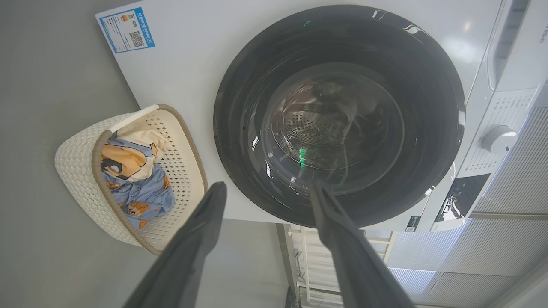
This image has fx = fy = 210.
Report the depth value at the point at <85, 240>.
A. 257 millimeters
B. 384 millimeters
B.
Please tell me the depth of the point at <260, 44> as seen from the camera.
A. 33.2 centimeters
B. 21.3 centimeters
A.
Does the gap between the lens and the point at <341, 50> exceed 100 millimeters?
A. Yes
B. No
A.
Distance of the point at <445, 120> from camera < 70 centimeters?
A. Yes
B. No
A.
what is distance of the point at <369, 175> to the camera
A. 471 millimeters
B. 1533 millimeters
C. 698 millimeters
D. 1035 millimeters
A.
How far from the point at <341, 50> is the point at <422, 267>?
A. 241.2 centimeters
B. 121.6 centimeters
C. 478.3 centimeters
A.
